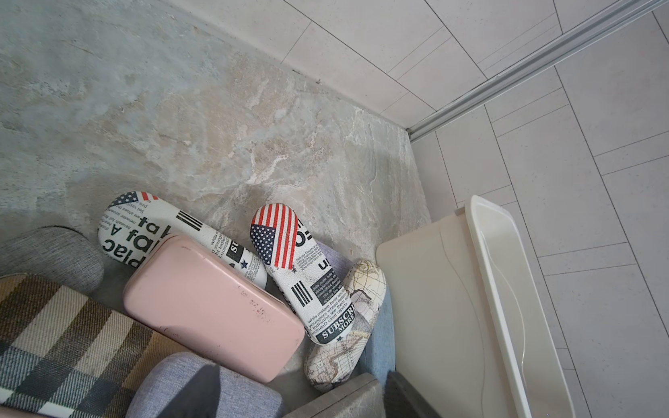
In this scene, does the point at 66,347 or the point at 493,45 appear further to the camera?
the point at 493,45

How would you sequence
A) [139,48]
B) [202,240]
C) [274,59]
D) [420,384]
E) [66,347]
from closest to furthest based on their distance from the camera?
[66,347] → [202,240] → [139,48] → [420,384] → [274,59]

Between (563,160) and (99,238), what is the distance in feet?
2.476

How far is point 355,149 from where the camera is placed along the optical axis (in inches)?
21.02

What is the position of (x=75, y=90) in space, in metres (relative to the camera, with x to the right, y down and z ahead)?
(-0.236, -0.102, 0.224)

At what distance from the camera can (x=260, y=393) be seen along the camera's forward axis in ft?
0.712

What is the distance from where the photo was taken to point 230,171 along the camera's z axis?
0.317 meters

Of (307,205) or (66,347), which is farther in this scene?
(307,205)

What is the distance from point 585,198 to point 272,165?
0.589 metres

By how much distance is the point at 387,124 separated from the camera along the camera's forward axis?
2.163 ft

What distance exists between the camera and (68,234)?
0.584 ft

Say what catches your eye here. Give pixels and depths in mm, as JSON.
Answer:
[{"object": "grey case", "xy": [334, 414], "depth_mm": 262}, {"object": "pink case", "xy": [213, 301], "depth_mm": 214}, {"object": "lavender case", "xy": [248, 404], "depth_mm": 200}]

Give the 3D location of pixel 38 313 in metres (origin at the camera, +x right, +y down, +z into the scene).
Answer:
(-0.169, 0.056, 0.133)

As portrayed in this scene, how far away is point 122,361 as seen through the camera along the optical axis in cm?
16.2

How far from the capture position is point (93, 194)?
0.696 ft

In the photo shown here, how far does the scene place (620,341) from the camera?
0.519m

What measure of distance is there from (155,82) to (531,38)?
66.8 cm

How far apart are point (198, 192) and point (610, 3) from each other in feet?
2.446
